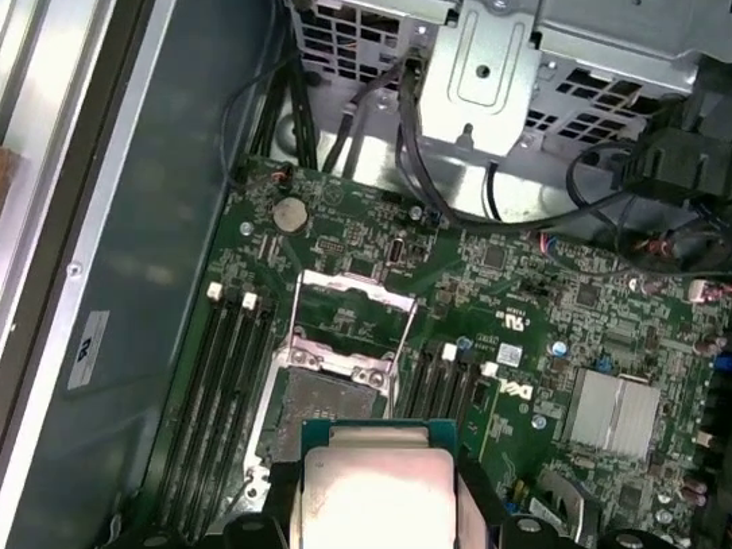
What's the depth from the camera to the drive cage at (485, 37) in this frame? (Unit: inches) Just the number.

9.5

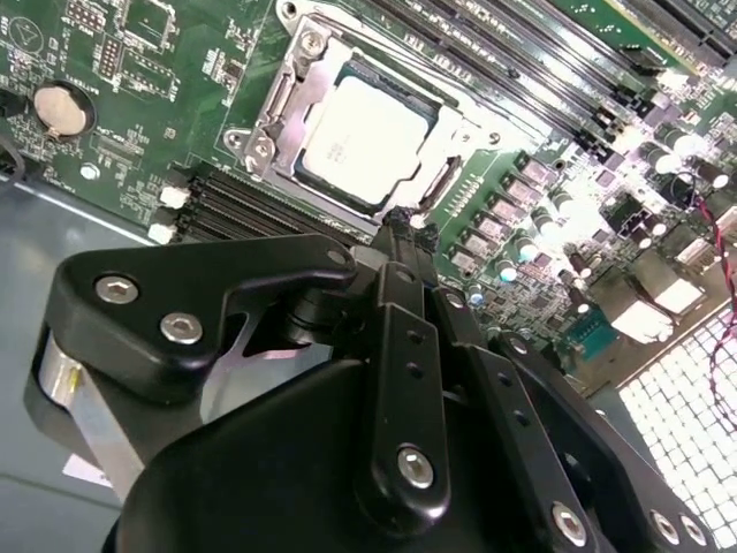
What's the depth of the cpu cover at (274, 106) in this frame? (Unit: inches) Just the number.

7.1

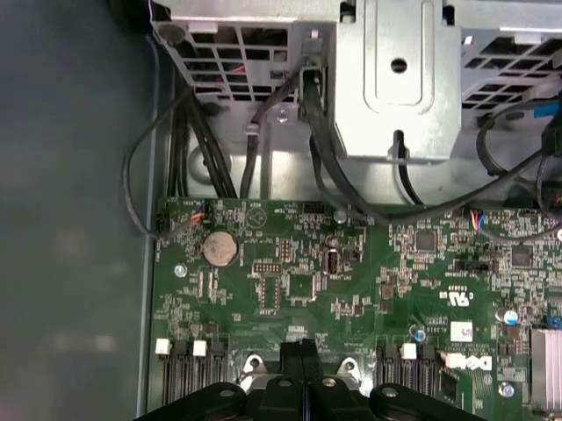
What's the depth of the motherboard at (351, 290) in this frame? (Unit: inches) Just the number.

8.2

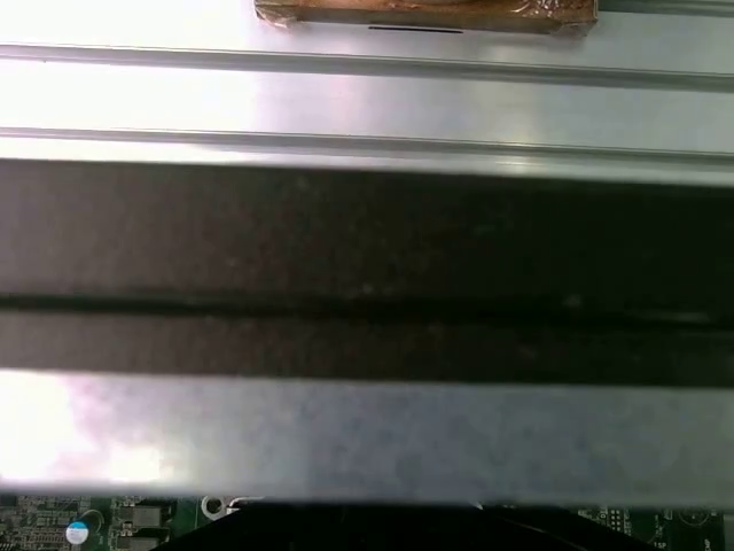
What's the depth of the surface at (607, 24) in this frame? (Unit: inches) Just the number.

8.6

